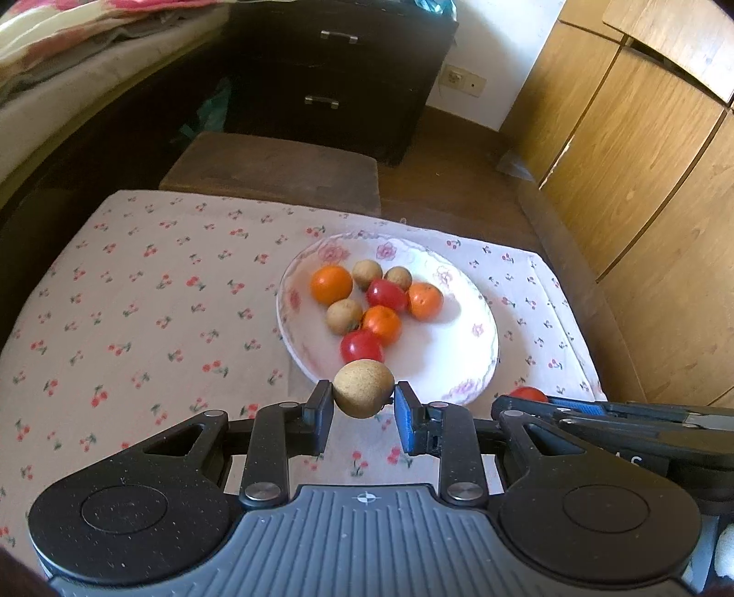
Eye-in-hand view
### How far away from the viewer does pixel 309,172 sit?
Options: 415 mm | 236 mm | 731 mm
415 mm

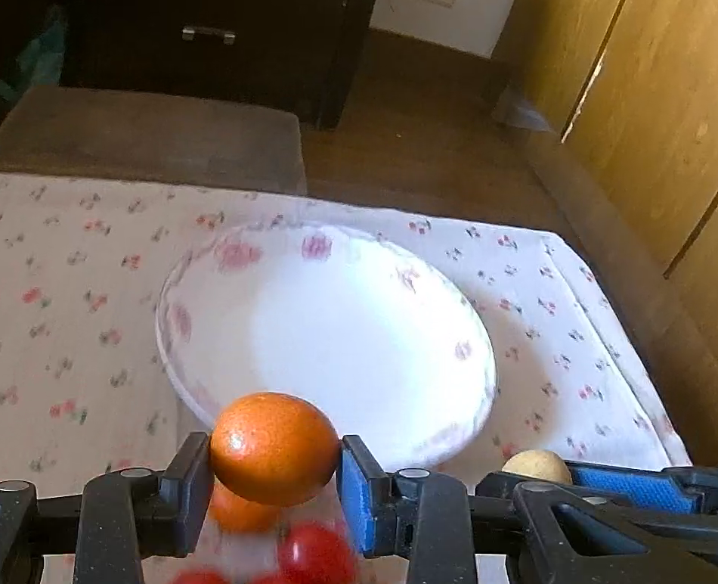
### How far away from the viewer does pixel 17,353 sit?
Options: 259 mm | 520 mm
259 mm

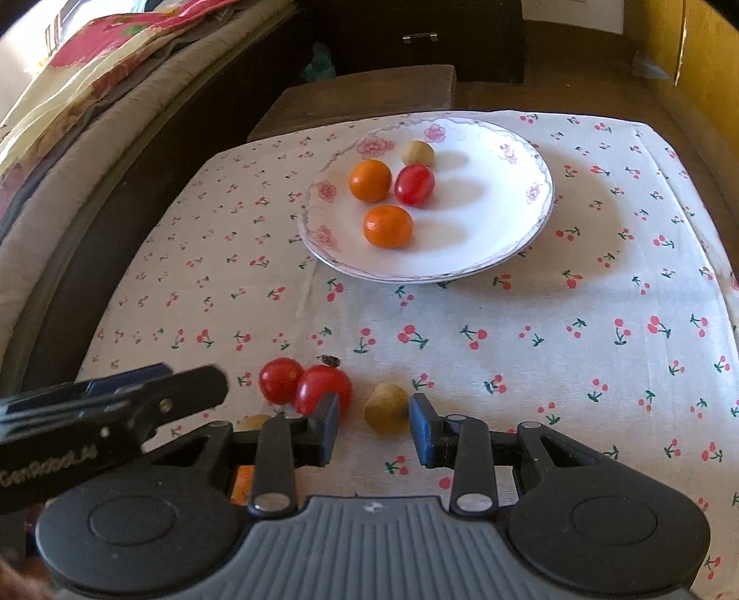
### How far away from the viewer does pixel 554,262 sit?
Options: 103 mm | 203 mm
203 mm

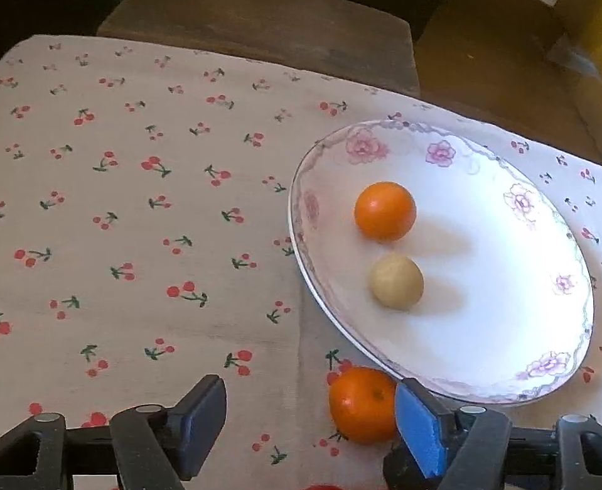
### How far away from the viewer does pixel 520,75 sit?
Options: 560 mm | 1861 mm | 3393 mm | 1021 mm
1021 mm

